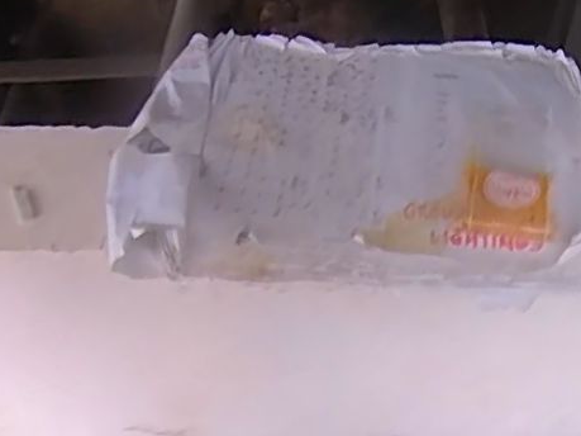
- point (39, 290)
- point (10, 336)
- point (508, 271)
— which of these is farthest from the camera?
point (10, 336)

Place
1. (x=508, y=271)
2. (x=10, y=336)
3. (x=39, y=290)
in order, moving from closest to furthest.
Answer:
1. (x=508, y=271)
2. (x=39, y=290)
3. (x=10, y=336)

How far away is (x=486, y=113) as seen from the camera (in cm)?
76.8

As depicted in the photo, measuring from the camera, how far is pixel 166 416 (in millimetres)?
1051

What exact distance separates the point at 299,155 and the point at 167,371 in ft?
1.138

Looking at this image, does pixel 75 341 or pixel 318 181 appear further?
pixel 75 341

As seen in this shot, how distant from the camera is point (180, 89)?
0.810 meters

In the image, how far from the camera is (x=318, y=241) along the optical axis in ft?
2.266

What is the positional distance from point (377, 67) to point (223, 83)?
174 millimetres

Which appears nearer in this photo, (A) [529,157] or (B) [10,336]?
(A) [529,157]

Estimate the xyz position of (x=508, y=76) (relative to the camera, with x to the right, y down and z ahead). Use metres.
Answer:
(0.242, -0.157, 0.813)

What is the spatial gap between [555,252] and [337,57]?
0.340 metres

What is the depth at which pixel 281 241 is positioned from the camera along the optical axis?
2.283 feet

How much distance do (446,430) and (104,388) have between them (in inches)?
18.02

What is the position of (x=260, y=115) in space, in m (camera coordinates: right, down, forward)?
(-0.031, -0.109, 0.801)

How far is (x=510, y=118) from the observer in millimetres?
763

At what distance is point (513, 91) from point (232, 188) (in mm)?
322

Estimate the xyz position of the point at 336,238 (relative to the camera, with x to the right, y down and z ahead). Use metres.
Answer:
(0.043, 0.018, 0.692)

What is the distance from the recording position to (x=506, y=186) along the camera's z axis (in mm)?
687

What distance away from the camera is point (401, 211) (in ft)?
2.305

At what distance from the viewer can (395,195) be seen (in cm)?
71.8

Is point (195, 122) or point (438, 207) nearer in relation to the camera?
point (438, 207)

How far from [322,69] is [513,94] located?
21.2 centimetres
